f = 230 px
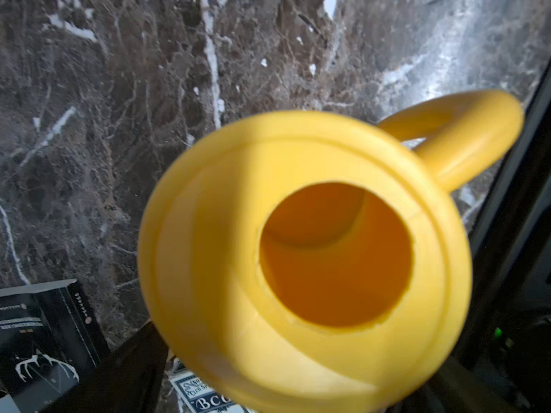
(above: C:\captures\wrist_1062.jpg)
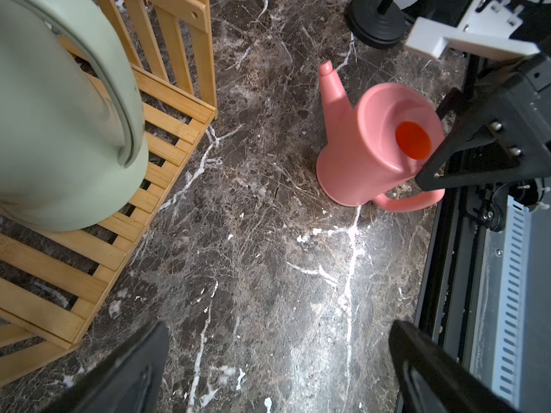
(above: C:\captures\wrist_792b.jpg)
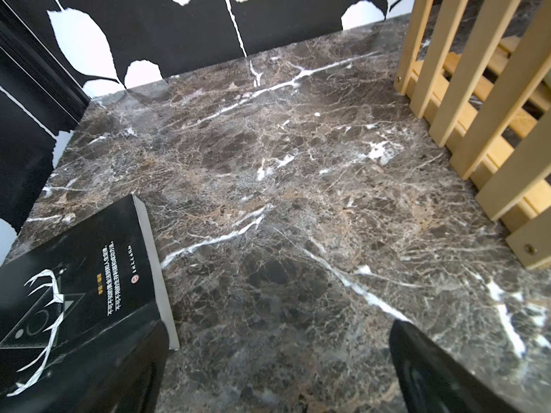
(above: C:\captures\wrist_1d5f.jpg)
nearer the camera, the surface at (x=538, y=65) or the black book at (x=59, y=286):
The surface at (x=538, y=65)
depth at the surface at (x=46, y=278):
8 inches
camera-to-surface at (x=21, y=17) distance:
12 inches
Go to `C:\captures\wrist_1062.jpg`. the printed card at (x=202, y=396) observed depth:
9 inches
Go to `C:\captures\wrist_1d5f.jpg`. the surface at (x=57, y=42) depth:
13 inches
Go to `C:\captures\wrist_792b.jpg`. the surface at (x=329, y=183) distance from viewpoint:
12 inches
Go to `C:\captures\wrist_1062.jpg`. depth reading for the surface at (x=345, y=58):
6 inches
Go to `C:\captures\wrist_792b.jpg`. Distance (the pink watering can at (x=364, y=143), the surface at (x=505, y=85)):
4 inches
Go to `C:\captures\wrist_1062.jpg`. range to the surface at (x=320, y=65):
6 inches
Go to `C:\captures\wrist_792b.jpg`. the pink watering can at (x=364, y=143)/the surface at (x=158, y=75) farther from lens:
The surface at (x=158, y=75)
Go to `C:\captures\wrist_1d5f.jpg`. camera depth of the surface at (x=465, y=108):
8 inches
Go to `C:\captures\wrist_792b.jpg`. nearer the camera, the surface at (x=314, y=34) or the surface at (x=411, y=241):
The surface at (x=411, y=241)
